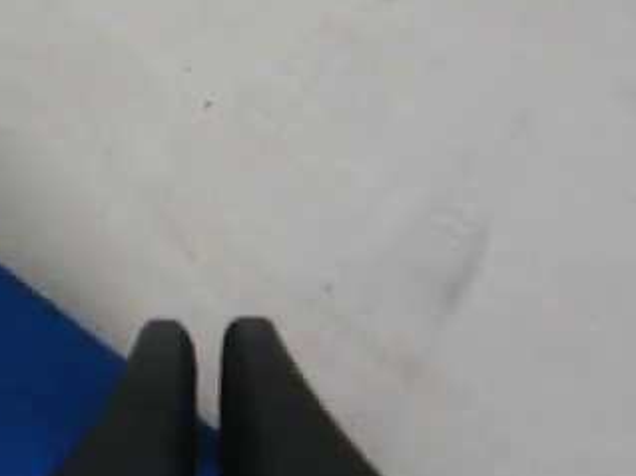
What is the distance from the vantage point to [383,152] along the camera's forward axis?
15.6cm

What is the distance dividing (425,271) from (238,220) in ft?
0.10

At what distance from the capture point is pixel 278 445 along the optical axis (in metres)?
0.09

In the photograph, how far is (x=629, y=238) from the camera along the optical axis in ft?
0.51

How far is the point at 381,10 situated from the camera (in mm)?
163

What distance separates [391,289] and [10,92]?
69 mm

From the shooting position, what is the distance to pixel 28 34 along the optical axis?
0.16 m

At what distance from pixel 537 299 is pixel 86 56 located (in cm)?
8.1

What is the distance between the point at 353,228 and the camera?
0.15m

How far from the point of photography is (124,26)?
161 millimetres

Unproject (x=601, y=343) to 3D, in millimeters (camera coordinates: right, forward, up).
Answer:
(40, 150, -15)

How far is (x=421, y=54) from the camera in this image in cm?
16.1

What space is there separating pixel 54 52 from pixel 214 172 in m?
0.04

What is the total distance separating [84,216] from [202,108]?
2.6cm

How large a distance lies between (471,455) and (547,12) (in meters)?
0.07

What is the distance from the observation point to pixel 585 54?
0.16 m

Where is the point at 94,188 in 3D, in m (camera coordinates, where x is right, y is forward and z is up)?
(-0.035, 0.152, 0.008)

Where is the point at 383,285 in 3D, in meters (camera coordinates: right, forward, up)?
(0.010, 0.150, -0.007)
